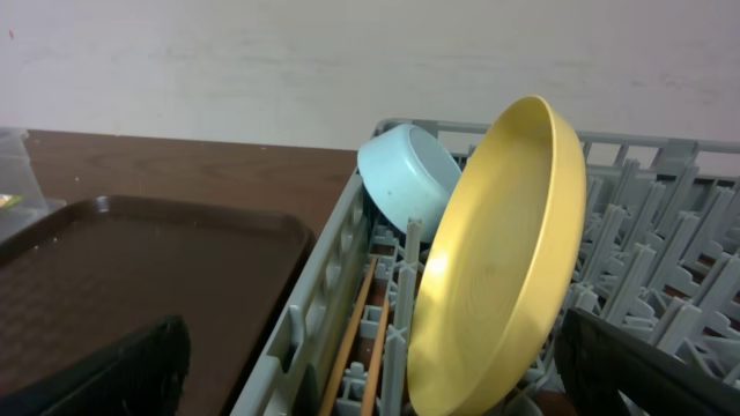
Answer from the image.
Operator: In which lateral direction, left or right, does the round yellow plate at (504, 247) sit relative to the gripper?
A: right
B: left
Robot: A: right
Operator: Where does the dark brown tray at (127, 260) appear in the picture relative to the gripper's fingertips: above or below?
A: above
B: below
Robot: A: above
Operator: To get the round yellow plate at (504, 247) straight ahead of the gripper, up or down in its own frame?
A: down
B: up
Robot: A: down
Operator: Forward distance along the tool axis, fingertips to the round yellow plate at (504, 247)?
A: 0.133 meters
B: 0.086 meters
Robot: A: 0.133 meters
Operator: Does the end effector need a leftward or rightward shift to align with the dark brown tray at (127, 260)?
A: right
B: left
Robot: B: left
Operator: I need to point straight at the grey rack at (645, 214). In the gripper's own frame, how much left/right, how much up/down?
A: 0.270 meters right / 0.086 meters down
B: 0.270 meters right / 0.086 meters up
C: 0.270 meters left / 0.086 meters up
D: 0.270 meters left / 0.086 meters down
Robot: A: 0.270 meters right / 0.086 meters down
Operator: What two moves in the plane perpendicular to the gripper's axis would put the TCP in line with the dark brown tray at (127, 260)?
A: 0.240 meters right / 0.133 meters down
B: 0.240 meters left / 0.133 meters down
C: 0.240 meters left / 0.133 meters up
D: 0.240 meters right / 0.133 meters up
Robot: B: 0.240 meters left / 0.133 meters down
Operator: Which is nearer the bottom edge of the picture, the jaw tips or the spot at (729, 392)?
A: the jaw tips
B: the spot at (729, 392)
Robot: B: the spot at (729, 392)
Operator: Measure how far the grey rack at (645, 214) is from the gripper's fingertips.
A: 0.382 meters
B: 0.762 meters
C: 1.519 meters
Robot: A: 0.382 meters
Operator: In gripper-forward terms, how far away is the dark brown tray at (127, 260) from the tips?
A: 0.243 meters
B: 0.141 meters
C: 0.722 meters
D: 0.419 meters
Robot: A: 0.243 meters
